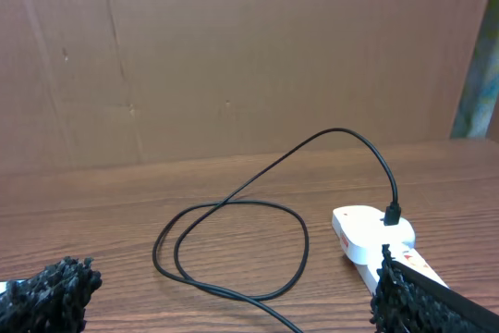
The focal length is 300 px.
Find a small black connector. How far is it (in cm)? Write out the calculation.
Pixel: (393, 209)
Opposite edges: (392, 202), (392, 225)
Apparent size = 225 - 202 = 23 px
Actual size ≈ 2.4 cm
Depth = focal length × actual size / apparent size = 300 × 2.4 / 23 = 31.3 cm
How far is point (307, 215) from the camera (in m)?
0.431
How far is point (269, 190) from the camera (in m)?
0.500
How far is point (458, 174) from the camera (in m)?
0.504
